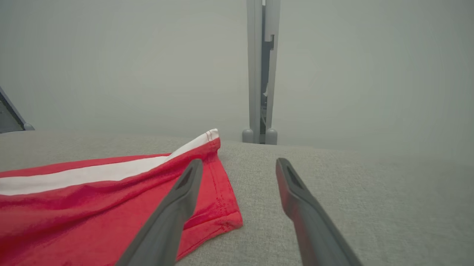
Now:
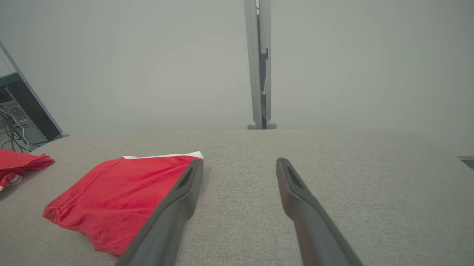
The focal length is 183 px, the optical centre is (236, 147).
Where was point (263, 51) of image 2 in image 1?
[267, 39]
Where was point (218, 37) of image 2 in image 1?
[210, 15]
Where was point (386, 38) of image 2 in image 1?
[429, 35]
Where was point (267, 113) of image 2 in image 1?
[267, 118]
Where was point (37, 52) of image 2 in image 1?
out of view
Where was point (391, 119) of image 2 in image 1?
[420, 139]
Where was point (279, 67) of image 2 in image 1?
[286, 62]
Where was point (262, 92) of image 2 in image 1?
[263, 93]
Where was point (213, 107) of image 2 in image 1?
[200, 106]
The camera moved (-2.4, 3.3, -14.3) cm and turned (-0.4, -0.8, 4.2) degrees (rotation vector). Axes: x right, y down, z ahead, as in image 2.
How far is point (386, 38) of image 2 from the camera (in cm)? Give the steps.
In image 1: (429, 35)
Lens distortion: too large to triangulate
Depth by eye ≈ 51.4 cm
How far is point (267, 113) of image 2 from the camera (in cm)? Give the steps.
In image 1: (267, 118)
Lens distortion: small
With the camera's turn undone = (267, 118) rotated by (0.4, 0.8, -4.2) degrees = (267, 114)
Disparity in y = 114 - 113 = 1 px, too small to triangulate
Depth by eye ≈ 72.9 cm
